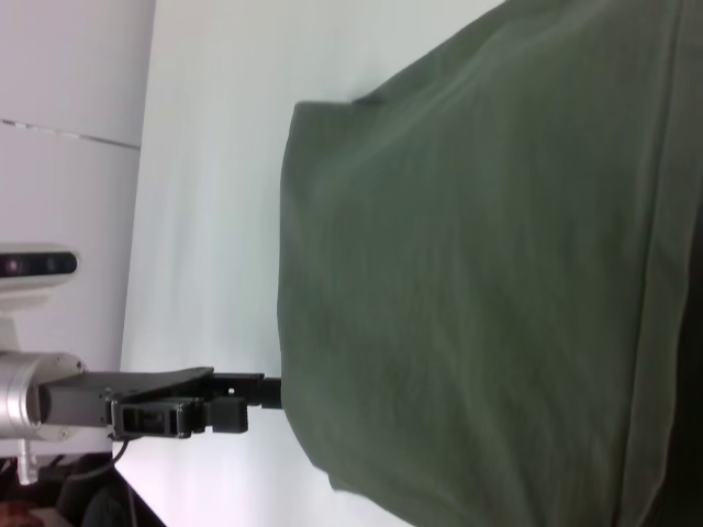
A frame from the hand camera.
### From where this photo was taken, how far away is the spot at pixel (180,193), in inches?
27.7 inches

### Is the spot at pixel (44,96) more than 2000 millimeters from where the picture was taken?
Nope

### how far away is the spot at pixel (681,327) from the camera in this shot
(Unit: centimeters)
22.4 centimeters

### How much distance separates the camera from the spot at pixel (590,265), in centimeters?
25.0 centimeters

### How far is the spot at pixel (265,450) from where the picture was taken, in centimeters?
48.5 centimeters

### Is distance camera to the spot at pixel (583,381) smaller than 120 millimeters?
Nope

